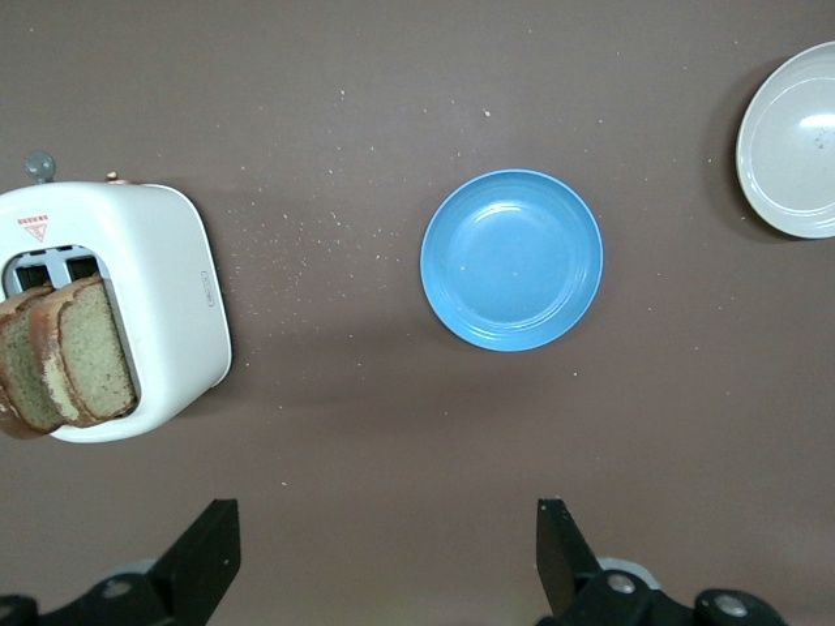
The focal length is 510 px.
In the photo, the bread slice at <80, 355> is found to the left of the gripper.
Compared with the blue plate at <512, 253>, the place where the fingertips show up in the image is lower.
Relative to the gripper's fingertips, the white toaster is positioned 0.23 metres to the left, 0.11 metres up and 0.27 metres forward.
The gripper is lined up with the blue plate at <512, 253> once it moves 0.11 metres to the right and 0.10 metres up.
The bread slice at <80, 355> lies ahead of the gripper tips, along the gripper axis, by 0.21 metres.
